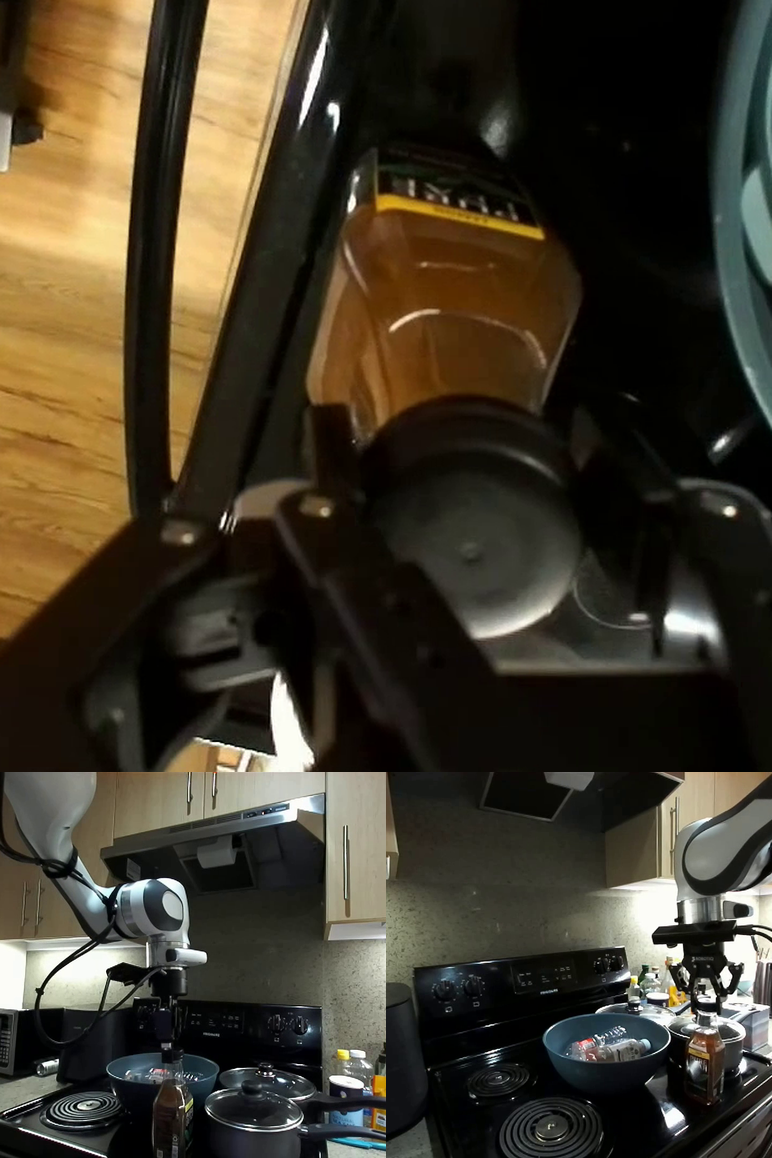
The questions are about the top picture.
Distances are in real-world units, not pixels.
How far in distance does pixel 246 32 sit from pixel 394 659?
1173 mm

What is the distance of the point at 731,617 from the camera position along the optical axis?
3.91 inches

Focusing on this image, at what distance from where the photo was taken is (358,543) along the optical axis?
119 millimetres

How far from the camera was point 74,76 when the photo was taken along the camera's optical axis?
3.833 feet

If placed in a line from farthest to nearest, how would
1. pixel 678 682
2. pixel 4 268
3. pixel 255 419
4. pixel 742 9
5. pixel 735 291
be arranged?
pixel 4 268, pixel 255 419, pixel 735 291, pixel 742 9, pixel 678 682

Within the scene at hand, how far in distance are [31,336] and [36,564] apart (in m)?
0.413

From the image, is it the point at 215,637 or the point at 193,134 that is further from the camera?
the point at 193,134

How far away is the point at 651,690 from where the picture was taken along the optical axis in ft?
0.319

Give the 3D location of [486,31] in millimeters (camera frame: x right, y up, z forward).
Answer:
(34, 124, 322)

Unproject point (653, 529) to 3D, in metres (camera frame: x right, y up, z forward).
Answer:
(0.038, -0.021, 0.136)

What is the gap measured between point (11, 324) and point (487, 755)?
4.459ft

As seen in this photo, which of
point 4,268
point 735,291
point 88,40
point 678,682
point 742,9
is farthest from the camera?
point 4,268

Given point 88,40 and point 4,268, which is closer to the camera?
point 88,40

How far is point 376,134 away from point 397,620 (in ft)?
0.869

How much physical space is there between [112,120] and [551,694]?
122.5 cm

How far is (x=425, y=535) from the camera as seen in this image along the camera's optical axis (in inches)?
6.19

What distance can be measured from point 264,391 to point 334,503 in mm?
250

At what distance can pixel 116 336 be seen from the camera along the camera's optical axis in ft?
4.348

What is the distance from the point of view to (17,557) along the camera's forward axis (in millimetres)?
1483

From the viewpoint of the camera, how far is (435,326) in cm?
20.5

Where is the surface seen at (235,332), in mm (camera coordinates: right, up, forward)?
(-60, 21, 361)

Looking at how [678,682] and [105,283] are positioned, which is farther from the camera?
[105,283]

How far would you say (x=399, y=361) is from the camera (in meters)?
0.198
